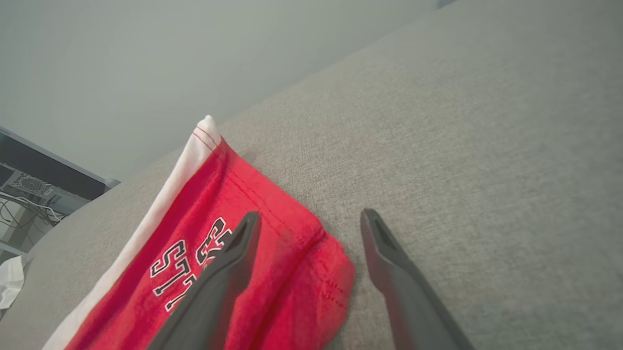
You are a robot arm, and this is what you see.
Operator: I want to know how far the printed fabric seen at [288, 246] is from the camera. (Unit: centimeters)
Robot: About 11.4 cm.
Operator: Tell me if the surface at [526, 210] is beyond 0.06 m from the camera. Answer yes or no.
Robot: Yes.
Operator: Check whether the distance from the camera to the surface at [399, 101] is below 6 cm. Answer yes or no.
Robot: No.
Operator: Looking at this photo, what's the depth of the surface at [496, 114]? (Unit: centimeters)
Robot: That's 11.6 cm.
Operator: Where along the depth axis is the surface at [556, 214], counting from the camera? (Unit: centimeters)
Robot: The depth is 8.4 cm.
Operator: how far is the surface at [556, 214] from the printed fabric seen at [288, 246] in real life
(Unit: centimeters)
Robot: Roughly 10.3 cm in a straight line.
